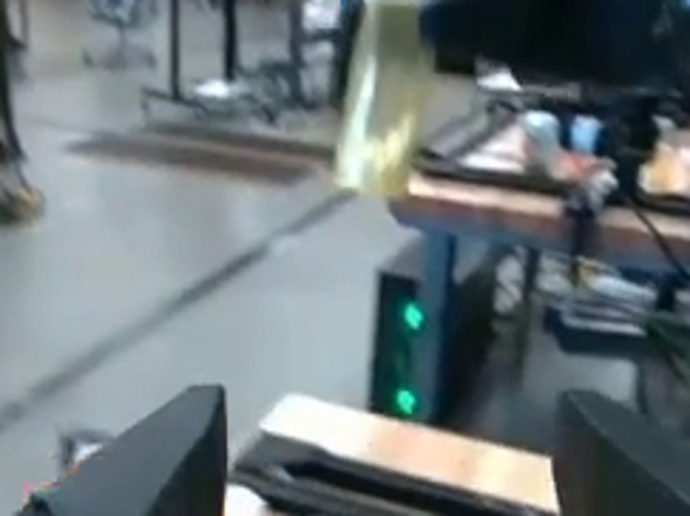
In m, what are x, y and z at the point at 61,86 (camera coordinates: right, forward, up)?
(-1.848, 5.949, 1.116)

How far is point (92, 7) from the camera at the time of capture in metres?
5.731

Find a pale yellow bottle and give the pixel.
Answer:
(384, 77)

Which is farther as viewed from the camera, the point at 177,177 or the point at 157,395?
the point at 177,177

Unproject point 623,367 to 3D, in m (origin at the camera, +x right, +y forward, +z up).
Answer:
(0.821, 2.732, -0.324)

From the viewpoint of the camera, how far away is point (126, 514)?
0.071 metres

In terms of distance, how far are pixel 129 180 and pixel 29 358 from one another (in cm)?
198.9

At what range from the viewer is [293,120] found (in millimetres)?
5738

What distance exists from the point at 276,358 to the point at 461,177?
1248 mm

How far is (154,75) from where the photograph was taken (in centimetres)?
588.4

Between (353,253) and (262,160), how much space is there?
4.812 feet

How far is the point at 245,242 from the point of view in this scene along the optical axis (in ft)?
12.714

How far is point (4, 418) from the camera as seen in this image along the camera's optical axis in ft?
8.079

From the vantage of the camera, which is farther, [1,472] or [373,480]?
[1,472]

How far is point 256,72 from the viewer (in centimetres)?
578.9

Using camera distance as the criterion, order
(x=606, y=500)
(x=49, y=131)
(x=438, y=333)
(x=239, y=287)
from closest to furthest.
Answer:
1. (x=606, y=500)
2. (x=438, y=333)
3. (x=239, y=287)
4. (x=49, y=131)

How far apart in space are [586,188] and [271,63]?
4.279 metres

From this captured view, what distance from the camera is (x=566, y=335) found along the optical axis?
2.577 meters
